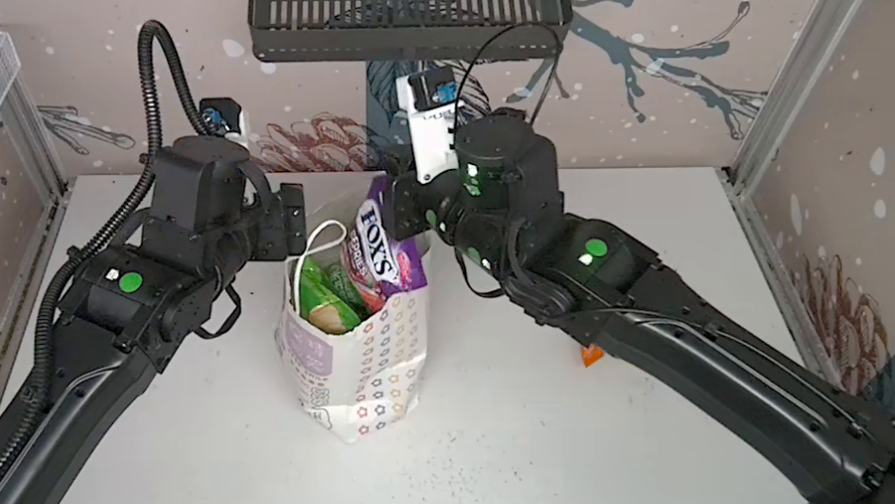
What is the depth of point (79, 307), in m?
0.482
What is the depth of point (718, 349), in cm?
47.4
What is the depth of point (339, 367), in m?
0.798
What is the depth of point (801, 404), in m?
0.452
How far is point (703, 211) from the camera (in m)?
1.198
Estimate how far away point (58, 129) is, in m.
1.189
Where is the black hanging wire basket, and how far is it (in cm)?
(300, 13), 95.0 cm
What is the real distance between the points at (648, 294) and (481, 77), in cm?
69.5
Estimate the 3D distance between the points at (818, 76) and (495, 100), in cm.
47.1
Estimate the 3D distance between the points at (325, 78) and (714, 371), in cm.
79.1
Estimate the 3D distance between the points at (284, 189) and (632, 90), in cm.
72.9
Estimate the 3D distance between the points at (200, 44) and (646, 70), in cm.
68.7
